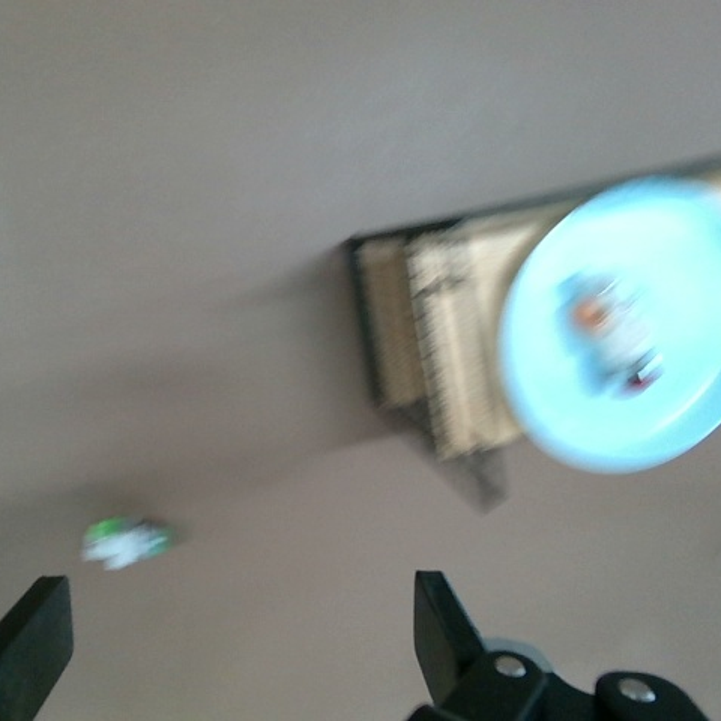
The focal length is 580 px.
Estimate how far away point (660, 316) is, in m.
0.388
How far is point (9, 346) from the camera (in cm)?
51.1
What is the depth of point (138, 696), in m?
0.588
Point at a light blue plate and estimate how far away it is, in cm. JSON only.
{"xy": [663, 233], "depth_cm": 37.6}
